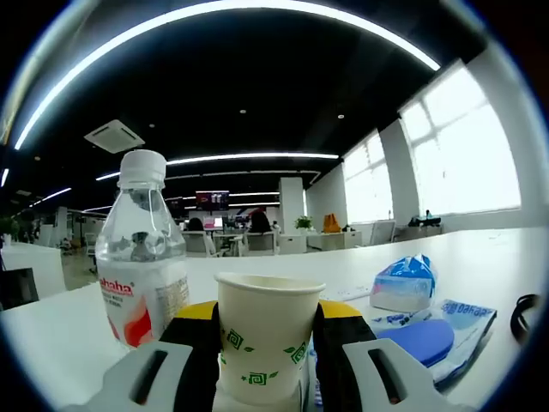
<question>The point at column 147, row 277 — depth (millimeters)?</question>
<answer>Roughly 72 mm.</answer>
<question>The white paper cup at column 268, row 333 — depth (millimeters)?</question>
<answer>Roughly 73 mm.</answer>
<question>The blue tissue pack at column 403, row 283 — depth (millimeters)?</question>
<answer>Roughly 192 mm.</answer>
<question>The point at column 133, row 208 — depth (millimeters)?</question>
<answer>Roughly 80 mm.</answer>
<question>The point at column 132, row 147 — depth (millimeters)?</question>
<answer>Roughly 2692 mm.</answer>
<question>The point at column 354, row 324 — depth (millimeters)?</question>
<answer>Roughly 70 mm.</answer>
